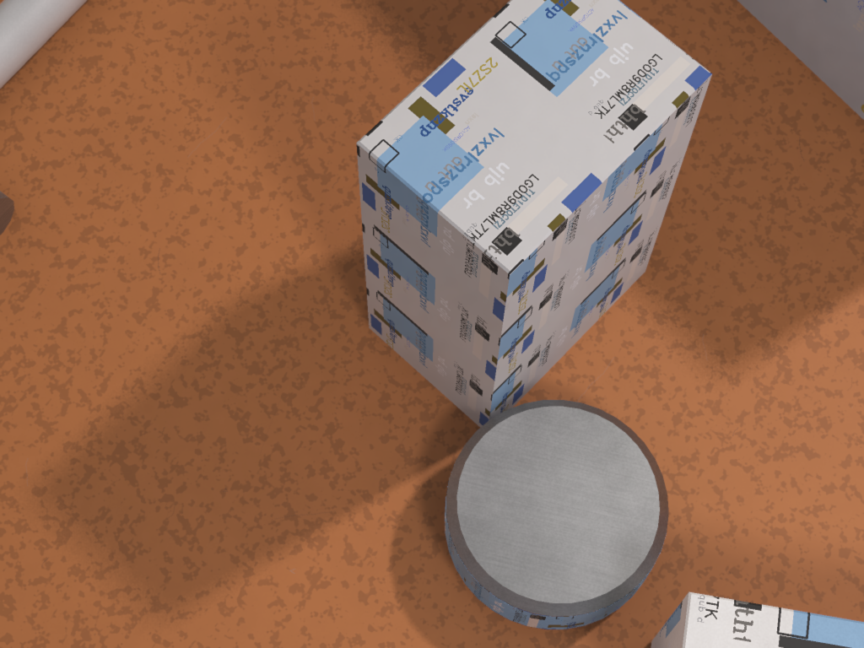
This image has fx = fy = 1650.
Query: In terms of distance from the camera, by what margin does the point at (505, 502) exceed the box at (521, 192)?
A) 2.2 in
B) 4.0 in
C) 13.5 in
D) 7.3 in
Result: B
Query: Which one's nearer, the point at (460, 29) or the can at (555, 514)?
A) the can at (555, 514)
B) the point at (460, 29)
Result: A
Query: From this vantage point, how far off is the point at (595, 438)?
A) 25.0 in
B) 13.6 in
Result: A
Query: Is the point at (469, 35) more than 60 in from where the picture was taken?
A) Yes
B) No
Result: B
